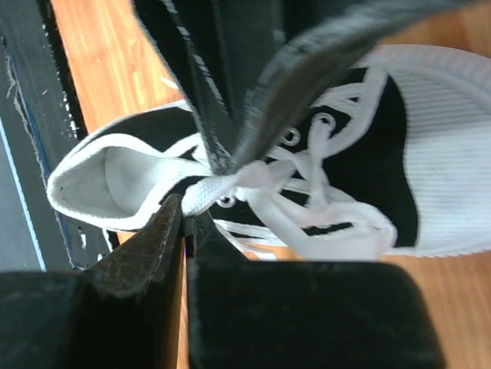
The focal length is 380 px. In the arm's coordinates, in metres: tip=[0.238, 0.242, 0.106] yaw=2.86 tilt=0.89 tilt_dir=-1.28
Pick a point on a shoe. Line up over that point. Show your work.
Shoe: at (420, 169)
Where the gripper would land: (280, 168)
Error right in the image ≈ 0.076 m
Error up in the image ≈ 0.014 m
Image right, in the arm's axes = (cos(yaw), sin(yaw)) = (cos(2.86), sin(2.86)) = (-0.961, 0.278)
Image up, in the arm's axes = (-sin(yaw), cos(yaw)) = (-0.278, -0.961)
Move = error right * image right + error up * image up = 0.076 * (-0.961, 0.278) + 0.014 * (-0.278, -0.961) = (-0.077, 0.008) m
Goal = tip + move = (0.238, 0.242) + (-0.077, 0.008) = (0.161, 0.250) m
Distance to move = sqrt((-0.077)^2 + 0.008^2) = 0.077 m
Lined up before the move (within 0.02 m)? 0.077 >= 0.02, so no
